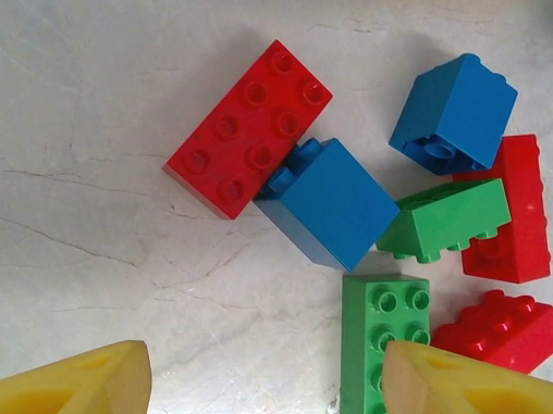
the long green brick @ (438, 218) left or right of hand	right
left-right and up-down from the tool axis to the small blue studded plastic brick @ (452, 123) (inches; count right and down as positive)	3.0, -1.0
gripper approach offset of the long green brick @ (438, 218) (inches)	3.1
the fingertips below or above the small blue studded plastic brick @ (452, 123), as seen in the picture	below
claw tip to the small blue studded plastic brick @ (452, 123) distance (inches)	5.0
